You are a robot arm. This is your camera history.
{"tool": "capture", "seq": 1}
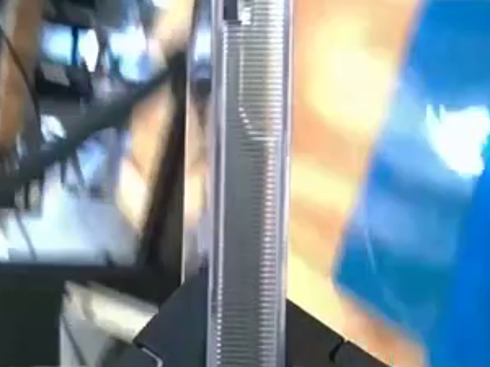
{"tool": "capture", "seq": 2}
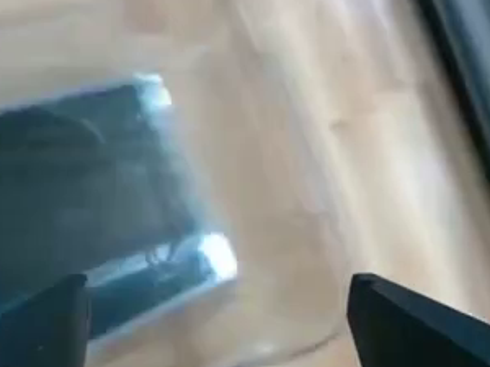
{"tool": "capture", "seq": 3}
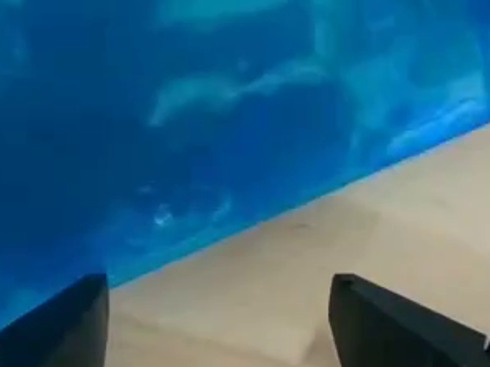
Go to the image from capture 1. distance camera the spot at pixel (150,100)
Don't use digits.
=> Forty-three centimetres.
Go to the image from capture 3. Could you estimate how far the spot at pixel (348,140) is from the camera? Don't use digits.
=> Twelve centimetres.
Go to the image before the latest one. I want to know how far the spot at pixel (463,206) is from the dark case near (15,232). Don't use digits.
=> Thirty centimetres.
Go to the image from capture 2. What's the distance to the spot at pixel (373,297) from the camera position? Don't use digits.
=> Eleven centimetres.
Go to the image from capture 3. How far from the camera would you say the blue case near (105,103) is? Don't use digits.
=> Ten centimetres.
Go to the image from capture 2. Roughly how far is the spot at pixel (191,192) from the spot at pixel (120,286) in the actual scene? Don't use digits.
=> Seven centimetres.
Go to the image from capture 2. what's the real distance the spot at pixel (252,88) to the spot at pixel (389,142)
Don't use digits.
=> Ten centimetres.
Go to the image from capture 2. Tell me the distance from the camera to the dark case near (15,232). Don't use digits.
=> Twenty-six centimetres.
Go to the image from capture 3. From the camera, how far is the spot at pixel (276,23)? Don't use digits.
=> Eleven centimetres.
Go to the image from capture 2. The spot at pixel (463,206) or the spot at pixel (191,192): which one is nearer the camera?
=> The spot at pixel (191,192).
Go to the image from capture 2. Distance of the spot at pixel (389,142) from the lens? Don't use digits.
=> Thirty-seven centimetres.
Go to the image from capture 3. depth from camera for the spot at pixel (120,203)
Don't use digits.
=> Eleven centimetres.
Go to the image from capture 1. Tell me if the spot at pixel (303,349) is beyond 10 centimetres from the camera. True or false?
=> False.
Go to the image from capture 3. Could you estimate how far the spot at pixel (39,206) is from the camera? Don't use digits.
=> Eleven centimetres.
